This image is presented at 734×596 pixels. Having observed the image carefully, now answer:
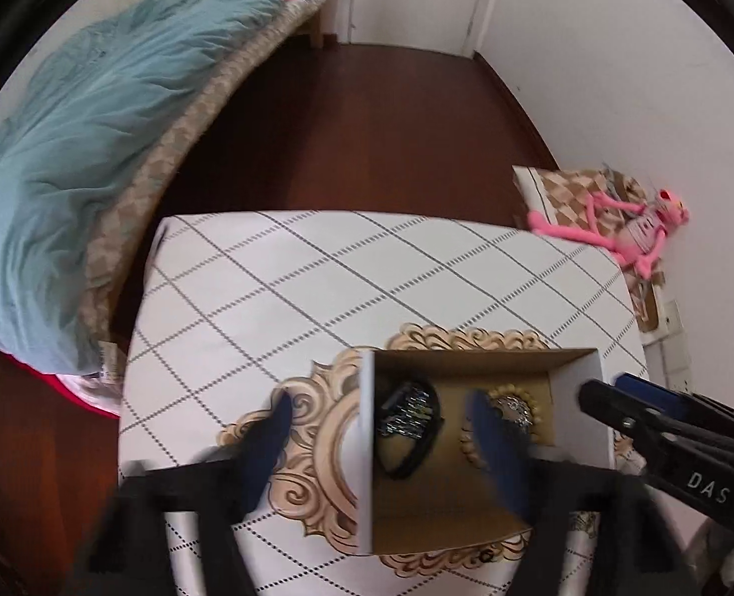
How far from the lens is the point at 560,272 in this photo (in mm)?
297

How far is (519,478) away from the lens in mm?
70

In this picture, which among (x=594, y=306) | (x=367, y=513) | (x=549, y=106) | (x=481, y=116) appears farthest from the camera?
(x=481, y=116)

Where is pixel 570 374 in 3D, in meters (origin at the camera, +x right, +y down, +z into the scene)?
(0.171, 0.063, 0.211)

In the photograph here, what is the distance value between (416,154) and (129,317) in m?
1.023

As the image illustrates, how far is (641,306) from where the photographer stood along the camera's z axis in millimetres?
554

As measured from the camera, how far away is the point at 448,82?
4.493 feet

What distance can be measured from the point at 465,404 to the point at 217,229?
293 mm

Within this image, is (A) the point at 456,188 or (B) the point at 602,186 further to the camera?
(A) the point at 456,188

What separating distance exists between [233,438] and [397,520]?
0.143 meters

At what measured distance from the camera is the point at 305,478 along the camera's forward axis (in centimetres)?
20.0

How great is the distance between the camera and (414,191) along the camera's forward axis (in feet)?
3.096

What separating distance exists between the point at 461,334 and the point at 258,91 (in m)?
1.557

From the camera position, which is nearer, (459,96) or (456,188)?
(456,188)

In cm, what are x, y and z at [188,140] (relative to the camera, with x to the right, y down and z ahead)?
(-31.8, -28.2, 42.4)

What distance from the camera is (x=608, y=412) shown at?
0.109 metres

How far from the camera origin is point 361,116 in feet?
3.681

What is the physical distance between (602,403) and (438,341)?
0.501ft

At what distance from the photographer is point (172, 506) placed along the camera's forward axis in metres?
0.055

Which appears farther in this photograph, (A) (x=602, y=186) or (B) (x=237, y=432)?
(A) (x=602, y=186)

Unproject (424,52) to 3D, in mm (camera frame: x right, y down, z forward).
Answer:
(377, -1720, 1598)

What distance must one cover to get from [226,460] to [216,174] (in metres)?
1.101

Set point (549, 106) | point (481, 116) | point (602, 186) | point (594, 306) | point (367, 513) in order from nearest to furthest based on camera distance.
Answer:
1. point (367, 513)
2. point (594, 306)
3. point (602, 186)
4. point (549, 106)
5. point (481, 116)
